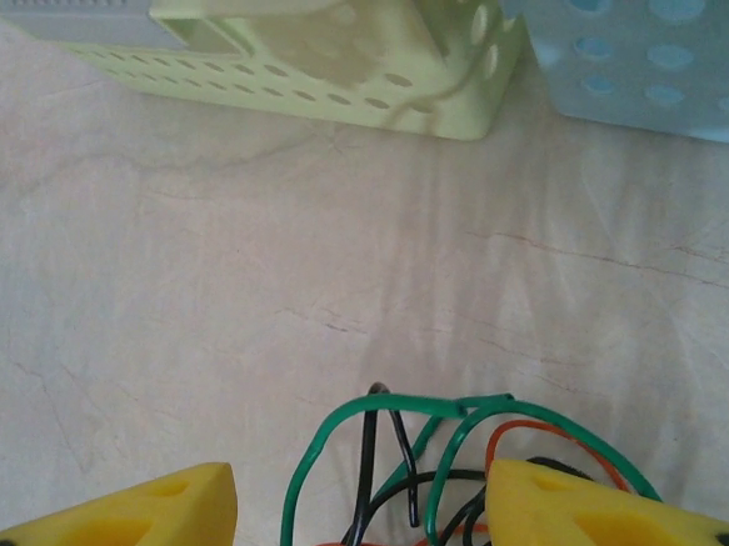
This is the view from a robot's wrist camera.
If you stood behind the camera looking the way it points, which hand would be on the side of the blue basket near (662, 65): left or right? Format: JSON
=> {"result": "right"}
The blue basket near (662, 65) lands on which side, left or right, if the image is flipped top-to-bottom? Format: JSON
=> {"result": "right"}
